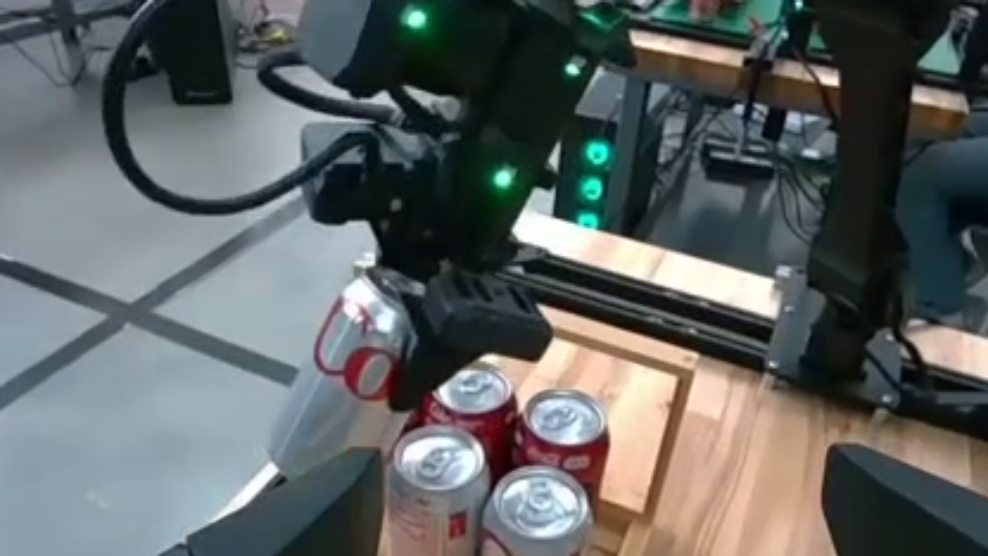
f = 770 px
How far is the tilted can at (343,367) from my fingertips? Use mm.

305 mm

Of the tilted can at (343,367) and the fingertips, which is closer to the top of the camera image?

the tilted can at (343,367)

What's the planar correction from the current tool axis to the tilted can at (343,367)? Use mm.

left by 113 mm and down by 88 mm

